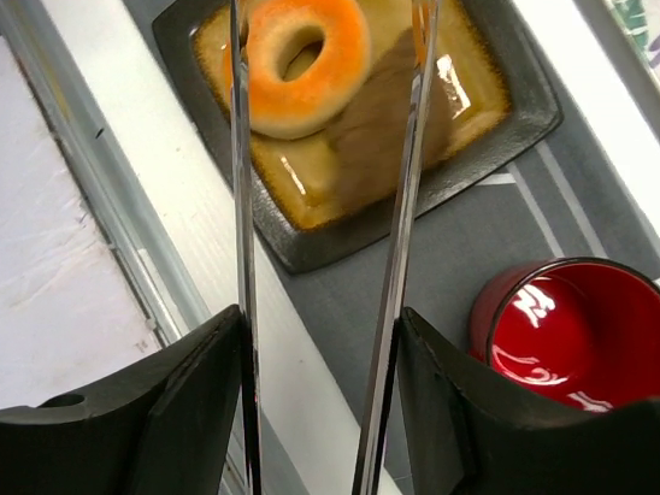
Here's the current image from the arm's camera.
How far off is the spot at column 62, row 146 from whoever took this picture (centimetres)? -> 35.1
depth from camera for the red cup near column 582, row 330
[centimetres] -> 28.4
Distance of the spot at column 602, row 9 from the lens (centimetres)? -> 29.3
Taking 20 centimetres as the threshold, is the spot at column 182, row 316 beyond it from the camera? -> yes
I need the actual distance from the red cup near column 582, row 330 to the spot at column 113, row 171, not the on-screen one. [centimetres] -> 33.5
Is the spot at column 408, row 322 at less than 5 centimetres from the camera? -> no
